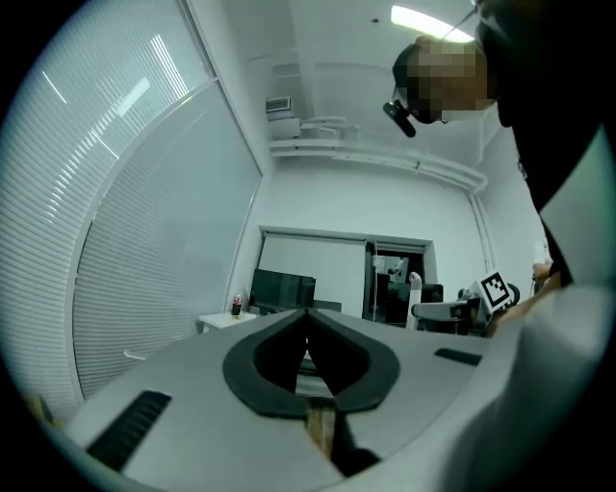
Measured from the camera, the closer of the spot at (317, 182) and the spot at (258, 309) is the spot at (258, 309).
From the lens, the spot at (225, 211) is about 1.14 m away.
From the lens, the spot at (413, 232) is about 1.49 m away.
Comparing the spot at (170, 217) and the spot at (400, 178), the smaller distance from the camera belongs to the spot at (170, 217).
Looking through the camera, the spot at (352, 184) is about 1.79 m away.
